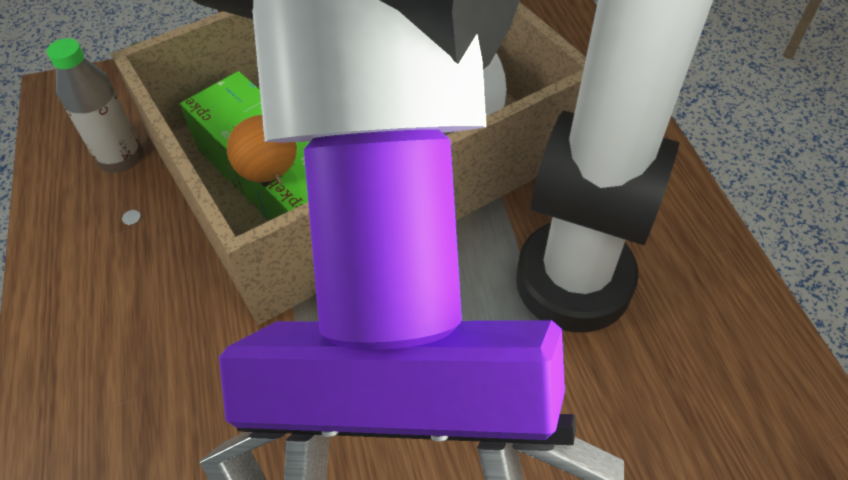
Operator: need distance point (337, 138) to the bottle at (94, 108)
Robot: 24.4 inches or so.
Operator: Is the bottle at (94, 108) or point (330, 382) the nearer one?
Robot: It's point (330, 382).
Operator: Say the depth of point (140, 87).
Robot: 27.6 inches from the camera.
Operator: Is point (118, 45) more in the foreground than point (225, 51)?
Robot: nope
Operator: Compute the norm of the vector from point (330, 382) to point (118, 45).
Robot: The distance is about 84.7 inches.
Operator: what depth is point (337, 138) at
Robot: Around 7.7 inches.
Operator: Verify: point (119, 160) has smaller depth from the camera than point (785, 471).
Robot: nope
